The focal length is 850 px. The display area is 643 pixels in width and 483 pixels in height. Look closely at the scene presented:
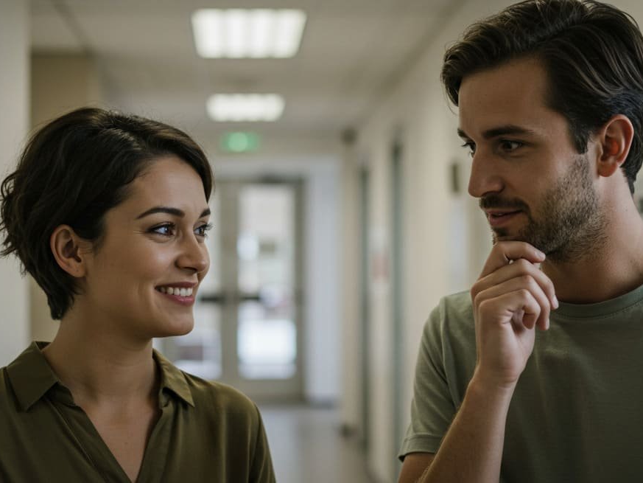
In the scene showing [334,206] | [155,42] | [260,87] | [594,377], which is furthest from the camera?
[334,206]

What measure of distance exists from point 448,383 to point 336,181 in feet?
29.5

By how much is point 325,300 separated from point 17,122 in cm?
713

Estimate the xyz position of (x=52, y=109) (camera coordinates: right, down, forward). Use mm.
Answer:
(-1530, -751, 4920)

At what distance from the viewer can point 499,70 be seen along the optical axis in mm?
1440

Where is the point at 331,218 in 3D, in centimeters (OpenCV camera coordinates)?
(13, -28, 1054)

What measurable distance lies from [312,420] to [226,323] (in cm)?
177

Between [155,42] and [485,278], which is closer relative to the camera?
[485,278]

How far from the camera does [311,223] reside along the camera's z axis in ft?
34.4

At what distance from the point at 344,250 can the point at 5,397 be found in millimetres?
7718

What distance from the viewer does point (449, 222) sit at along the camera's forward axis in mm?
4440

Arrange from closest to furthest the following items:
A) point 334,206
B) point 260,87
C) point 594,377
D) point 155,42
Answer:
point 594,377 < point 155,42 < point 260,87 < point 334,206

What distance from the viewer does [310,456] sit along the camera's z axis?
24.5ft

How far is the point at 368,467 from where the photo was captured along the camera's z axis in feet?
23.6

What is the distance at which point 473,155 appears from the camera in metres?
1.46

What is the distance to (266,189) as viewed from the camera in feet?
34.5

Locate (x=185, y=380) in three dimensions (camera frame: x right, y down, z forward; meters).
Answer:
(-0.25, 0.25, 1.57)

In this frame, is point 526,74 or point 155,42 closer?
point 526,74

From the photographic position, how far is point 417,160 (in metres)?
5.31

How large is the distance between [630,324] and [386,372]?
5250mm

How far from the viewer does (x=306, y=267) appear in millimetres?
10513

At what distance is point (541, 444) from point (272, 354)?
30.5ft

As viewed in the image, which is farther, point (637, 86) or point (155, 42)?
point (155, 42)
